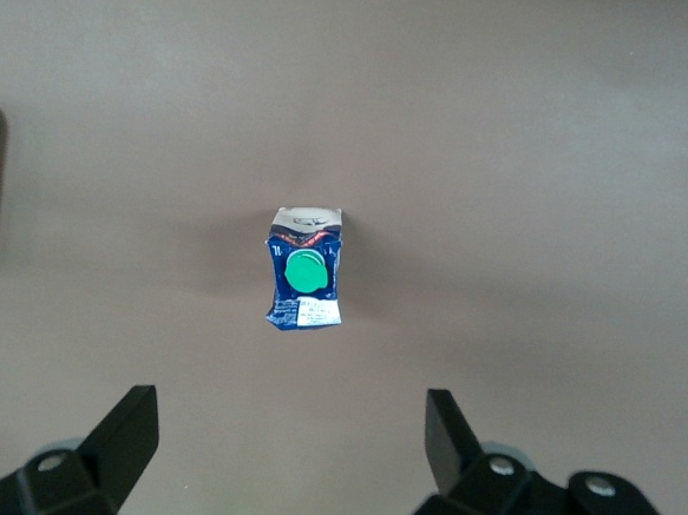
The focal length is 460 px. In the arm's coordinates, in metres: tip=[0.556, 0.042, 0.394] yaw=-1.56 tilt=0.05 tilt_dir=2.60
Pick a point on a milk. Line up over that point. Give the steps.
Milk: pixel (306, 269)
Where the gripper would land: (316, 270)
Error right in the picture: about -0.008 m
Error up in the picture: about 0.000 m
Picture right, in the arm's axes = (cos(yaw), sin(yaw)) = (cos(-1.56), sin(-1.56)) = (0.011, -1.000)
Picture up, in the arm's axes = (-sin(yaw), cos(yaw)) = (1.000, 0.011)
Move = error right * picture right + error up * picture up = -0.008 * (0.011, -1.000) + 0.000 * (1.000, 0.011) = (0.000, 0.008) m
Target = tip + move = (0.556, 0.042) + (0.000, 0.008) = (0.556, 0.050) m
Length of the move = sqrt(0.000^2 + 0.008^2) = 0.008 m
Already lined up (within 0.02 m)? 0.008 < 0.02, so yes
